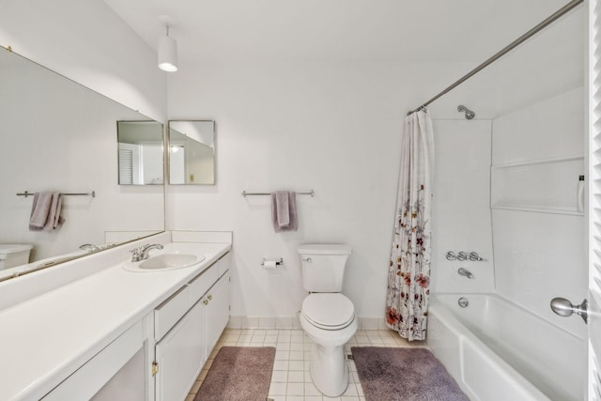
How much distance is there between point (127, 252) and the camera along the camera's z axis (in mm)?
1569

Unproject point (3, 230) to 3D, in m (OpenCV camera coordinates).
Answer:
(-1.27, 0.13, 0.97)

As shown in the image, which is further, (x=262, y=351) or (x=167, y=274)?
(x=262, y=351)

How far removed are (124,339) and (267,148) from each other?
5.13 feet

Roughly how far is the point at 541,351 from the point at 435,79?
2.15 m

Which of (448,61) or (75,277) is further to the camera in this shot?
(448,61)

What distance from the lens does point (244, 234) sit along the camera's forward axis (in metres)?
2.05

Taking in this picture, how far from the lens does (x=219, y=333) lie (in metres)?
1.76

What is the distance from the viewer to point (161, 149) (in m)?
1.96

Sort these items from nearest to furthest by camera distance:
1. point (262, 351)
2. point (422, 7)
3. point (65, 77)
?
point (65, 77) → point (422, 7) → point (262, 351)

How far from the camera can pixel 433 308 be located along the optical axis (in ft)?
5.86

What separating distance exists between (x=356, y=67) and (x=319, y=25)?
0.54m

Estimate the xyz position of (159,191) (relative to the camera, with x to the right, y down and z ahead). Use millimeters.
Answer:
(-1223, -81, 1963)

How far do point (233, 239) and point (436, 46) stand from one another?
230cm

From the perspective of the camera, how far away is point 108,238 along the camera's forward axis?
4.82 feet

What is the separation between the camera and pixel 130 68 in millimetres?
1631

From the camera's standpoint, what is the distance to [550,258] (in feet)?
4.91

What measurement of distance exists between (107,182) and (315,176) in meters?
1.50

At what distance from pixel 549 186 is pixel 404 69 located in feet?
4.48

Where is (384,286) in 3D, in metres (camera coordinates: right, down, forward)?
(0.77, 0.79, 2.07)

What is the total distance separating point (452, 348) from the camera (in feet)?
4.98

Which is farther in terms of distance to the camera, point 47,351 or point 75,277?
point 75,277

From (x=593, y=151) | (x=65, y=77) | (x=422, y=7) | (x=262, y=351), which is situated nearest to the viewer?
(x=593, y=151)
